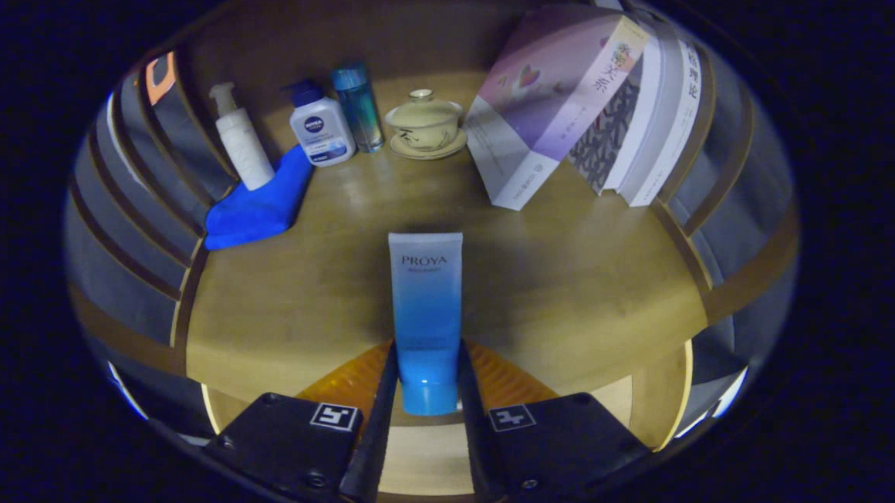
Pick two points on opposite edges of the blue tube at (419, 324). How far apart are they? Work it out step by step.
True span ≈ 3.4 cm
Opposite edges: (394, 324), (461, 324)
Span in pixels = 461 - 394 = 67 px
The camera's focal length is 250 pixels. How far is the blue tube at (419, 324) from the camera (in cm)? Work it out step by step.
Distance from the camera = focal length × true span / span in pixels = 250 × 3.4 / 67 = 12.7 cm
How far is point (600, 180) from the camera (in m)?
0.20
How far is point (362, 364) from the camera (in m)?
0.11
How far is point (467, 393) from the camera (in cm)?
8.7
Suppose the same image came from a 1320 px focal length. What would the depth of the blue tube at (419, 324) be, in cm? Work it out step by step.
Distance from the camera = focal length × true span / span in pixels = 1320 × 3.4 / 67 = 67.0 cm
